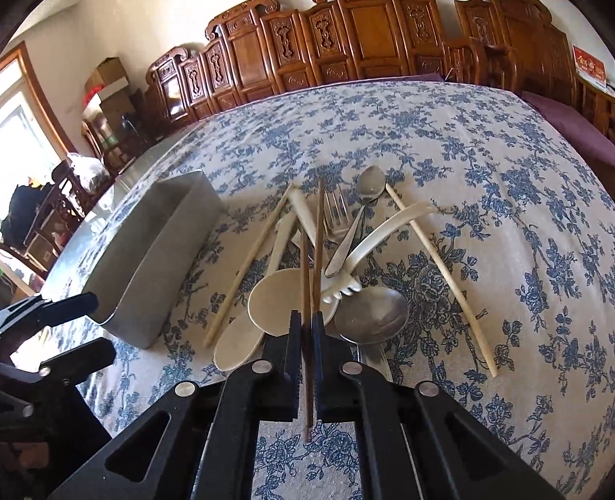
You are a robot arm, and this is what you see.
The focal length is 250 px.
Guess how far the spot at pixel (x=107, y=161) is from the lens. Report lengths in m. roughly 1.287 m
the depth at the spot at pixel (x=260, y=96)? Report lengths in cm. roughly 122.6 cm
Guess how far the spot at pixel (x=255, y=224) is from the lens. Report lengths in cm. roughly 25.3 cm
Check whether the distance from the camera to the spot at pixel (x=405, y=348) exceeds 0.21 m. no
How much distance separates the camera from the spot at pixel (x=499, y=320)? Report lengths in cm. roughly 12.1 cm
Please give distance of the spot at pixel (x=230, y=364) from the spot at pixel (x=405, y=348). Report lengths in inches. roughly 4.6 in
